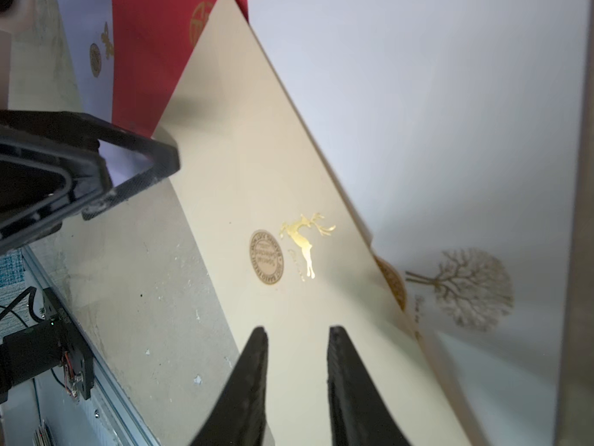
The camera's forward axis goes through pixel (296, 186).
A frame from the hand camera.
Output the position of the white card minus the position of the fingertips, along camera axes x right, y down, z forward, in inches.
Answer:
[1.6, -2.9, -0.1]
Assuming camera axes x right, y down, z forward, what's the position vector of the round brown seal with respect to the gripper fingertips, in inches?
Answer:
[-0.6, -0.7, 2.0]
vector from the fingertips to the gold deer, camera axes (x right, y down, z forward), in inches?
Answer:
[0.1, -1.0, 1.3]
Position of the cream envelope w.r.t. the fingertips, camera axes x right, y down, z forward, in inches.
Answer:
[-1.0, -2.7, 1.9]
